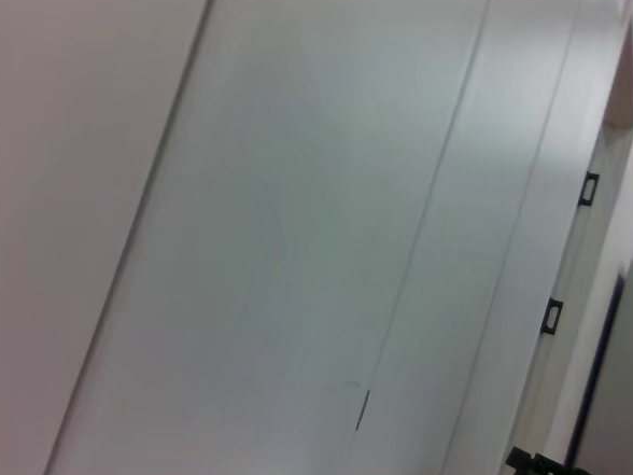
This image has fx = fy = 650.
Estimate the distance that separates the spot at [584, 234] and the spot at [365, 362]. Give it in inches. 39.3 in
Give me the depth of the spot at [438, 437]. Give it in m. 0.808 m
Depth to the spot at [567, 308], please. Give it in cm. 140.4 cm
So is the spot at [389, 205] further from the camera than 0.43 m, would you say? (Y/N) Y
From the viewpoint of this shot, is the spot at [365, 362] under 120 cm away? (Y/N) Y
